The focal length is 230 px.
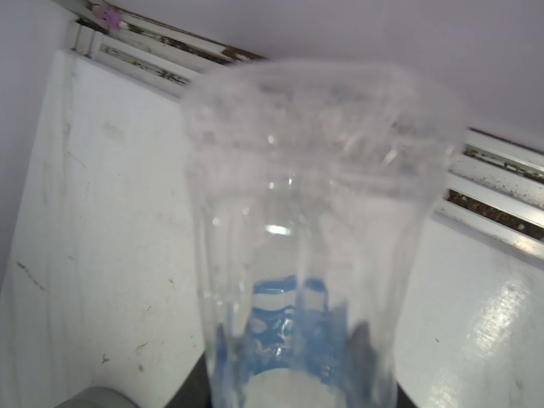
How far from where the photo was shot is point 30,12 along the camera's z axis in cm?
29.9

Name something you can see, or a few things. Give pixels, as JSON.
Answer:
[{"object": "clear blue-labelled bottle", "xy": [304, 231]}]

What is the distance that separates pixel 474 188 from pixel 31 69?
1.671ft

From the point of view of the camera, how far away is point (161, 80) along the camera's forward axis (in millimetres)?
261

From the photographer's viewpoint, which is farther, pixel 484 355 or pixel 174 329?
pixel 174 329

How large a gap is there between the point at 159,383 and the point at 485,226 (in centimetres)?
32.2

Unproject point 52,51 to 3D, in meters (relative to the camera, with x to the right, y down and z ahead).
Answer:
(-0.295, -0.192, 0.328)

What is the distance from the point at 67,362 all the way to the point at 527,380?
0.457m

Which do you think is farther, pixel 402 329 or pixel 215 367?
pixel 402 329

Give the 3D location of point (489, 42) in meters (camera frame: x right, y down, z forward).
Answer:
(0.140, -0.097, 0.137)

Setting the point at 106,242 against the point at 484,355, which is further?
the point at 106,242

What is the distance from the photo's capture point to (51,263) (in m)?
0.321

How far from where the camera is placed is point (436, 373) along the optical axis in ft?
0.492

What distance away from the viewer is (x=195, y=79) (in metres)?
0.251

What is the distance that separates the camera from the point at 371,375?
11.8 cm

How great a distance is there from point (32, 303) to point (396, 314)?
457mm

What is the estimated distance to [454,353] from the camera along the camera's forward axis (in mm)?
145

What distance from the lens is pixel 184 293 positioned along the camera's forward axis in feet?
0.769
